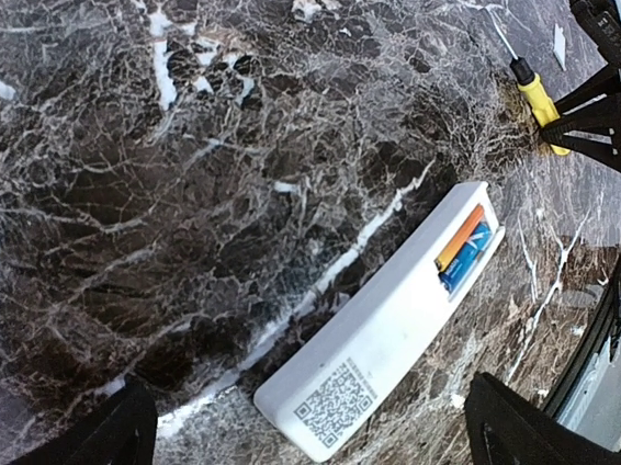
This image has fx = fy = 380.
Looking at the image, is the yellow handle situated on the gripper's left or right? right
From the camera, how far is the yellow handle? 24cm
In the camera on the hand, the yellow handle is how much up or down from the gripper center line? up by 6cm
